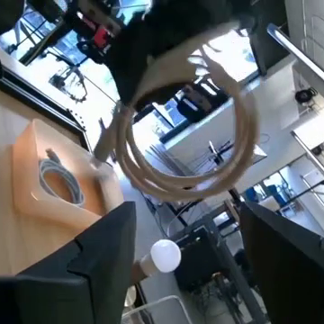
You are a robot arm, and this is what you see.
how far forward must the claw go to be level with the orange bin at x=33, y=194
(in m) 0.315 m
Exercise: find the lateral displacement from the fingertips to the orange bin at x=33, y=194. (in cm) 22.0 cm left
